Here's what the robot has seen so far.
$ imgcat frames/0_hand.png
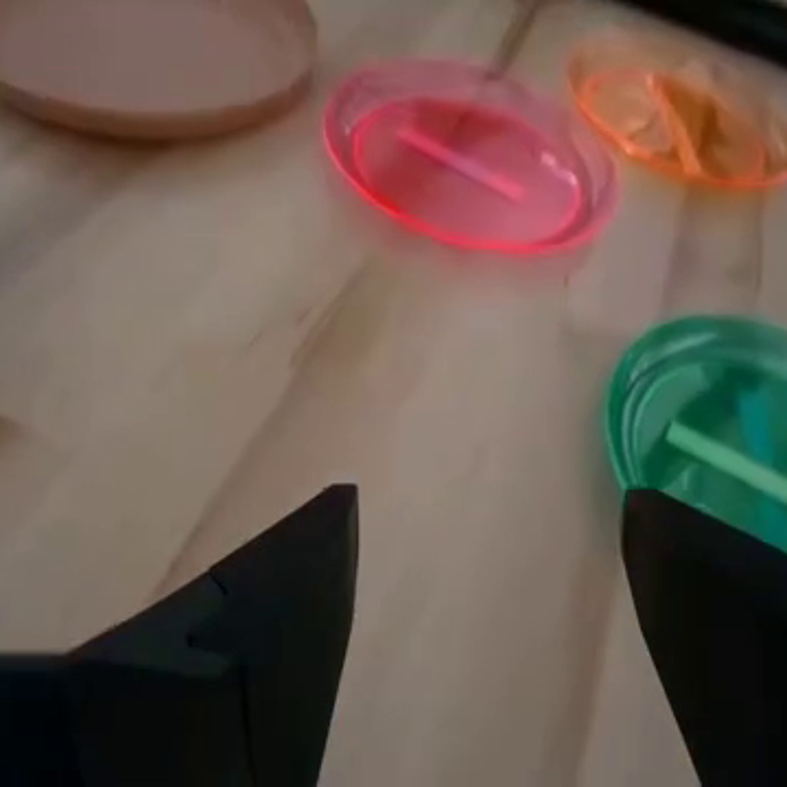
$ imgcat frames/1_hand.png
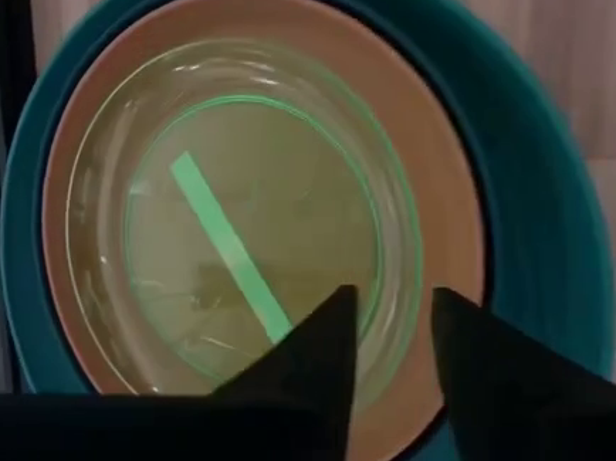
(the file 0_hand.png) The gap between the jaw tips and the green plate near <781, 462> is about 22.6 cm.
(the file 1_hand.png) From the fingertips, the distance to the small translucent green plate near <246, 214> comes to 8.7 cm.
